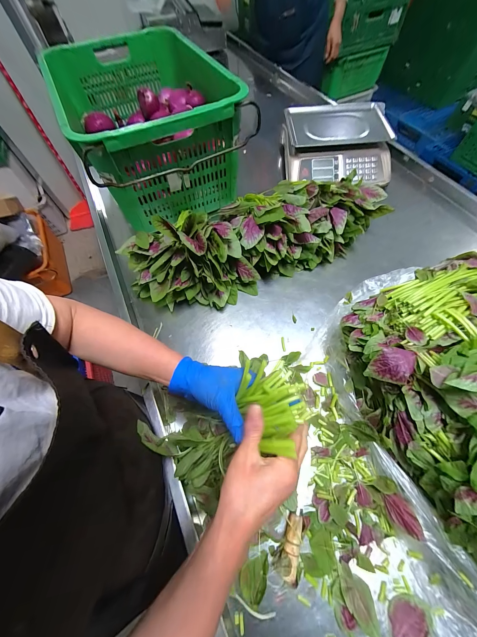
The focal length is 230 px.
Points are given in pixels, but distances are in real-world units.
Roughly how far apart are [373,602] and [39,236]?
202.4 cm

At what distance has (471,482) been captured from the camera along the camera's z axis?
0.30m

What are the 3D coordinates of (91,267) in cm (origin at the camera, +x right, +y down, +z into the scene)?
(-108.2, -37.7, 172.0)

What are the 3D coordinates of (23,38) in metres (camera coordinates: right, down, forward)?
(-0.958, -1.246, 1.042)

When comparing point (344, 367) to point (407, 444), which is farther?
point (344, 367)

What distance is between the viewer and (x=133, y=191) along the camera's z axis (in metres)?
0.60

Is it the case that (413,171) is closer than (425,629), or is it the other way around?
(425,629)

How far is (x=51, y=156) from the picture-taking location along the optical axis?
1.56m

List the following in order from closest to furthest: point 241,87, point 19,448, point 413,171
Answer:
point 19,448 < point 241,87 < point 413,171

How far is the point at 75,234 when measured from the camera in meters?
1.80

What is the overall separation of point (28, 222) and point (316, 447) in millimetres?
1870

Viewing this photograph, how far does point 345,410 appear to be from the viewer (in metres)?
0.47

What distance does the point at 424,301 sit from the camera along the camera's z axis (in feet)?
1.32

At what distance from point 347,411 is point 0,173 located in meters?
2.03

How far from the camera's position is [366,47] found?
179.5 cm

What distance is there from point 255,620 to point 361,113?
55.02 inches

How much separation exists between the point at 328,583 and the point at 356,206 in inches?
31.01

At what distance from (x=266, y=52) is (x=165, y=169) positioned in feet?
4.21

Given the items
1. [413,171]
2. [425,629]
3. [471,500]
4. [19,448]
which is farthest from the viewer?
[413,171]

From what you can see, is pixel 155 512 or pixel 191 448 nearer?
pixel 155 512

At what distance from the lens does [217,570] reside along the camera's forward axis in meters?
0.21

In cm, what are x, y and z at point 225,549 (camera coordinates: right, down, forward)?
(-1.2, 21.0, 21.3)

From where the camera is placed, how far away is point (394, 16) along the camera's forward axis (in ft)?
5.42
